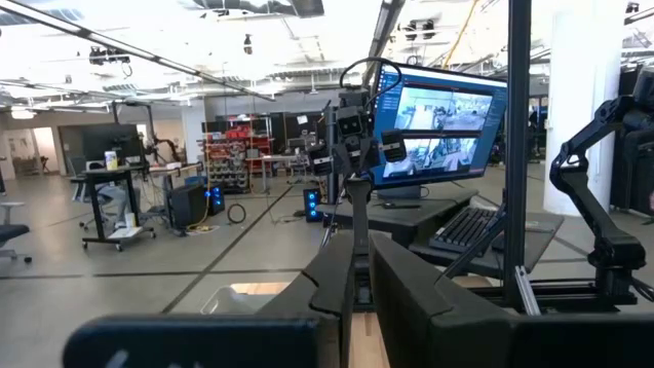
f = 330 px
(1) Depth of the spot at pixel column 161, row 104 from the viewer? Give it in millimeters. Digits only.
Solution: 4717
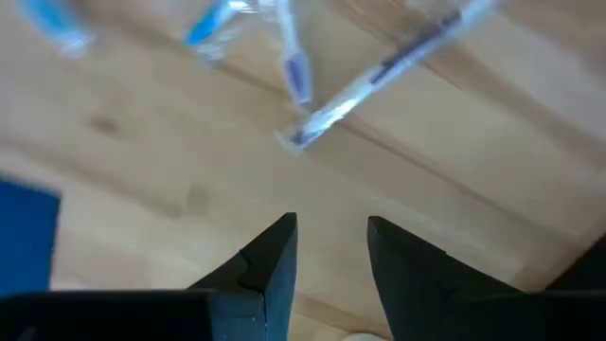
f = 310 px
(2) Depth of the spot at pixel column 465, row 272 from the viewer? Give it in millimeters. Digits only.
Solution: 66
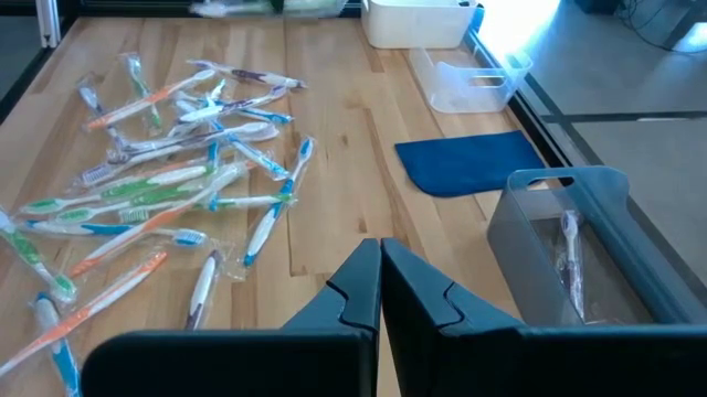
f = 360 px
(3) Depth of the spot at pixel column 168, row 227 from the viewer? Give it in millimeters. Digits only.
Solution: 378
